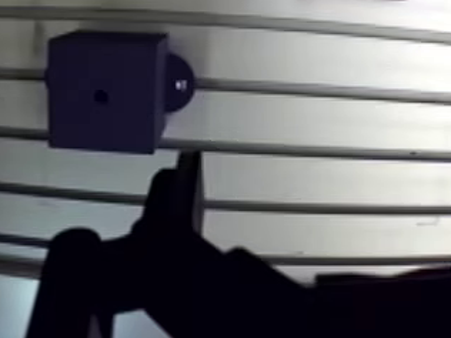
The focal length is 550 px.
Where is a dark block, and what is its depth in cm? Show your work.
Pixel: (106, 64)
Opposite edges: (49, 89), (163, 94)
Size in the image = √((163 - 49)² + (94 - 89)²) = 114 px
Physical size ≈ 7.8 cm
Distance from the camera = focal length · physical size / size in the image = 550 · 7.8 / 114 = 37.6 cm
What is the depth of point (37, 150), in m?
0.434
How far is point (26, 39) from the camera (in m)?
0.414
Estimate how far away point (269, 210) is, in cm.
45.3
